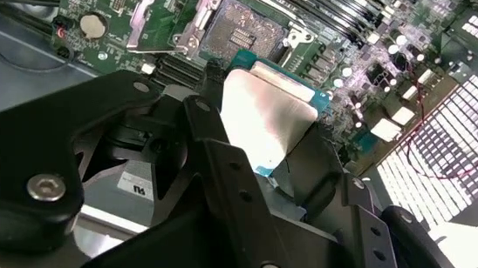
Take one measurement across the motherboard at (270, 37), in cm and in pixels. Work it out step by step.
Actual size ≈ 32.6 cm
Edges: (54, 37), (440, 37)
Size in pixels = 440 − 54 = 386 px
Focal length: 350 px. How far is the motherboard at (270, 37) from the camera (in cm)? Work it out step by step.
Distance from the camera = focal length × actual size / size in pixels = 350 × 32.6 / 386 = 29.6 cm
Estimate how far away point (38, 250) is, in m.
0.06
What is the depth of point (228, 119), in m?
0.15
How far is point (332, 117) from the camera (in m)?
0.34
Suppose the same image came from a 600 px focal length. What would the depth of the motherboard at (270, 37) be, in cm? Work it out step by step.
Distance from the camera = focal length × actual size / size in pixels = 600 × 32.6 / 386 = 50.7 cm
